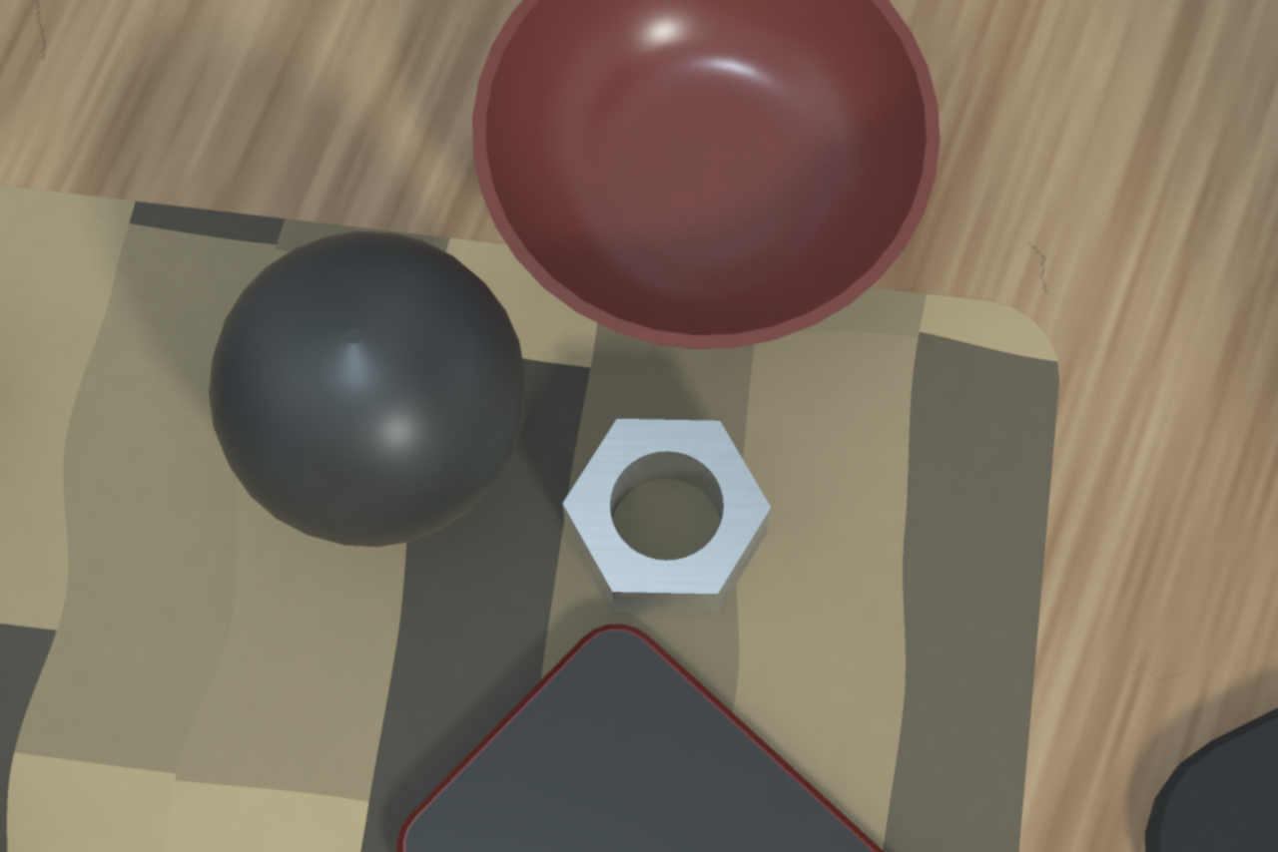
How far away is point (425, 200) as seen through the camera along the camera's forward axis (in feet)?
2.144

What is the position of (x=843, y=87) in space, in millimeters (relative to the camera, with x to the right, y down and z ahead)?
(46, -77, 649)

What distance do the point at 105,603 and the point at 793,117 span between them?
0.190 meters

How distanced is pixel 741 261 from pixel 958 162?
0.186 ft

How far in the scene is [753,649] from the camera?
0.621m

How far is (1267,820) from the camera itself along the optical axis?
0.599 m

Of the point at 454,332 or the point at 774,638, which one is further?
the point at 774,638

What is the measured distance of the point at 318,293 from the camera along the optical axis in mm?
578

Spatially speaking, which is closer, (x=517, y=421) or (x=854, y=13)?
(x=517, y=421)

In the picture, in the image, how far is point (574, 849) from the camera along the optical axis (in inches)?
23.58

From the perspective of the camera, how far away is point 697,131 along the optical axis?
0.654m

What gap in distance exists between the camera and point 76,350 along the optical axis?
642mm

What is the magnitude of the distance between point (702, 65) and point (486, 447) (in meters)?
0.122

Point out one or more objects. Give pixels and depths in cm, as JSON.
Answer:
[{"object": "nut", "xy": [680, 460], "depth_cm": 61.8}]

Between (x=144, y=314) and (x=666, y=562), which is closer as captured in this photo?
(x=666, y=562)

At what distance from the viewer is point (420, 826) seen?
0.600 m

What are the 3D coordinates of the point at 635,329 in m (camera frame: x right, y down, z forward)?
(-0.001, -0.021, 0.611)
